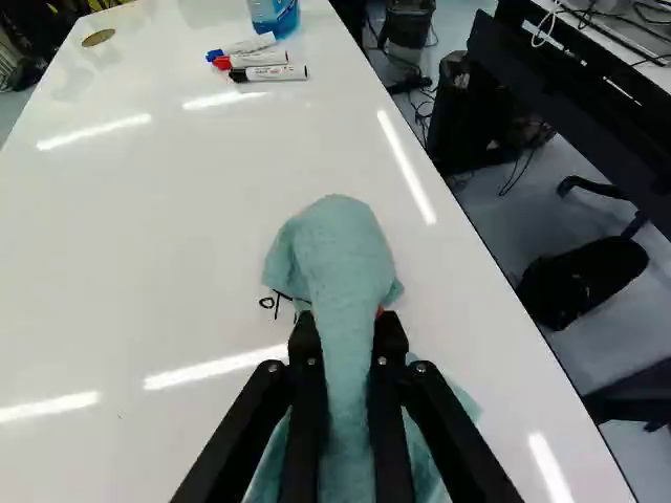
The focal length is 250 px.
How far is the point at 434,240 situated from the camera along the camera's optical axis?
0.245 meters

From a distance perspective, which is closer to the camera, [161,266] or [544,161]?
[161,266]

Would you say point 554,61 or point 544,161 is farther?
point 544,161

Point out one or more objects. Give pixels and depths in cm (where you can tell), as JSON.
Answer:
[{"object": "blue bottle", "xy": [274, 15], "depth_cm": 41.2}, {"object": "white table", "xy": [157, 230], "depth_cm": 26.1}, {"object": "green towel", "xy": [341, 252]}]

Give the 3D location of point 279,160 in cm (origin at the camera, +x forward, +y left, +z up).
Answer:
(30.3, 8.1, 12.3)

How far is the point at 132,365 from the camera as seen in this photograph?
7.81 inches

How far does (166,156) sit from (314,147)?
18.8cm

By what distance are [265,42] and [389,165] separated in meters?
0.347

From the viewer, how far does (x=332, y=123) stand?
331 mm

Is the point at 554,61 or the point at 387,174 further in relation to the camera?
the point at 554,61

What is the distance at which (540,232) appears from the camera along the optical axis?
3.693ft

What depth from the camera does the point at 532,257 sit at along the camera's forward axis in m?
1.074

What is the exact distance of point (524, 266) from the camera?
3.471 ft

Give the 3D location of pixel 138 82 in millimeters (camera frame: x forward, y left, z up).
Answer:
(403, 343, 298)

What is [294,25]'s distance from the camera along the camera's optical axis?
1.479ft

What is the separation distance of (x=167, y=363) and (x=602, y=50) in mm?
734

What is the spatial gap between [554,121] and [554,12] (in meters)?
0.201

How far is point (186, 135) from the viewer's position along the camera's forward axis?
1.087ft
